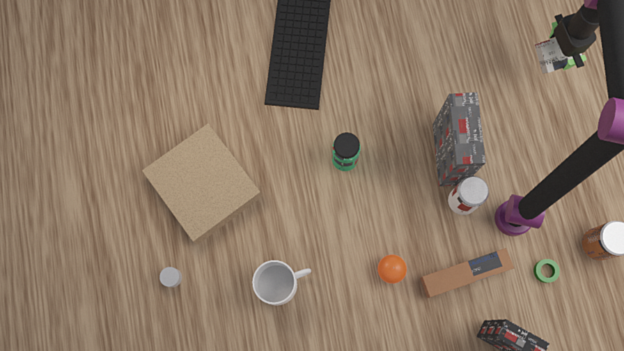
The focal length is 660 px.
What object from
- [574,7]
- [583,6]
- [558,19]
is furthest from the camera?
[574,7]

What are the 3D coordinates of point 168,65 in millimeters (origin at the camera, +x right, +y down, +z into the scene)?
(-348, -268, 1601)

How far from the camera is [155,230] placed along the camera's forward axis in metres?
1.509

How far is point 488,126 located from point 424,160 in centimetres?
17.5

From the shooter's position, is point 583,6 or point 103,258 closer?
point 583,6

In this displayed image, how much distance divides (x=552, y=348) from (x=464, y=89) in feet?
2.034

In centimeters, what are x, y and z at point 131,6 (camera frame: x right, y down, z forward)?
(-44.8, -42.0, 163.8)

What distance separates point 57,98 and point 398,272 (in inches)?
35.67

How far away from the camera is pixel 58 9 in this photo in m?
1.640

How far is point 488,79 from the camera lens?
5.182 feet

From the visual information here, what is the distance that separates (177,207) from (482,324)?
0.720 metres

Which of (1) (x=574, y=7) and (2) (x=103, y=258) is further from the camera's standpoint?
(1) (x=574, y=7)

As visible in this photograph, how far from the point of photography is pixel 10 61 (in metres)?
1.610

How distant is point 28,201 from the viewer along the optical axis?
153.0cm

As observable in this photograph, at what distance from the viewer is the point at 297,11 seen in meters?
1.609

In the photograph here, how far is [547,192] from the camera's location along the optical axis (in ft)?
4.013

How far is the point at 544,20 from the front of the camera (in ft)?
5.287
